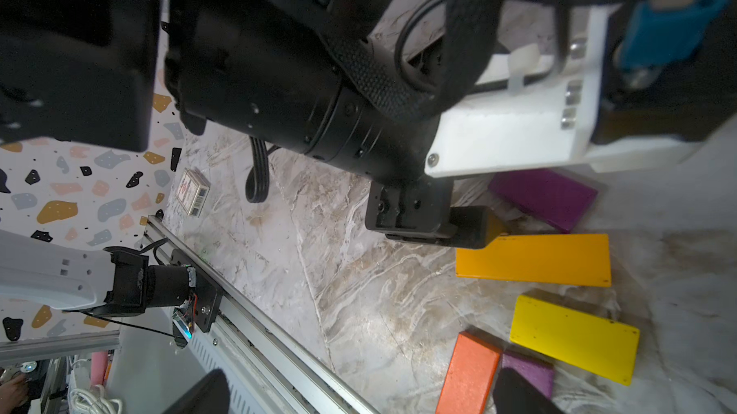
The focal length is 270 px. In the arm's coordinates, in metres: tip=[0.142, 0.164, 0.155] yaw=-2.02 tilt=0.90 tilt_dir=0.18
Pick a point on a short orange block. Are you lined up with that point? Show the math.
Short orange block: pixel (476, 356)
Spot straight below the gripper: (475, 336)
Gap right in the picture ~ 0.001 m
Gap up in the picture ~ -0.013 m
Picture right, in the arm's axes = (cos(yaw), sin(yaw)) = (cos(-2.02), sin(-2.02)) = (-0.434, -0.901)
Picture up, in the arm's axes = (-sin(yaw), cos(yaw)) = (0.901, -0.434)
Move = gap right * picture right + gap up * picture up = 0.001 * (-0.434, -0.901) + (-0.013) * (0.901, -0.434) = (-0.012, 0.005) m
Target = tip + move = (0.142, 0.164) + (-0.012, 0.005) = (0.130, 0.169) m
Length of the move = sqrt((-0.012)**2 + 0.005**2) = 0.013 m
Lined up (within 0.02 m)? 0.013 < 0.02, so yes
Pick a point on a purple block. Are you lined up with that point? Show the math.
Purple block: pixel (554, 199)
Spot straight below the gripper: (475, 336)
Gap right in the picture ~ 0.058 m
Gap up in the picture ~ 0.086 m
Picture right, in the arm's axes = (cos(yaw), sin(yaw)) = (cos(-2.02), sin(-2.02)) = (-0.434, -0.901)
Picture up, in the arm's axes = (-sin(yaw), cos(yaw)) = (0.901, -0.434)
Move = gap right * picture right + gap up * picture up = 0.058 * (-0.434, -0.901) + 0.086 * (0.901, -0.434) = (0.052, -0.090) m
Target = tip + move = (0.142, 0.164) + (0.052, -0.090) = (0.194, 0.074) m
Length of the move = sqrt(0.052**2 + (-0.090)**2) = 0.104 m
Lined up (within 0.02 m)? 0.104 >= 0.02, so no
